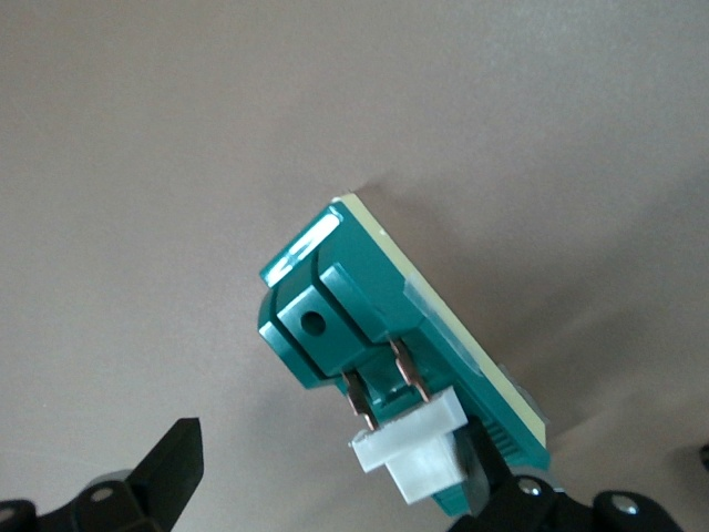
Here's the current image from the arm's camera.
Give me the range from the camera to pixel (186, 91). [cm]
About 18 cm.
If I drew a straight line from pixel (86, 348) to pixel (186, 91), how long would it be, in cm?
Close to 16 cm.
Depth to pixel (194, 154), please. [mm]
Roughly 192 mm.
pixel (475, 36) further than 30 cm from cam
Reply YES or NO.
NO
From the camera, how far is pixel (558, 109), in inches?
5 in, roughly.
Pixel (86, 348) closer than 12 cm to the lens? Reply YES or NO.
NO
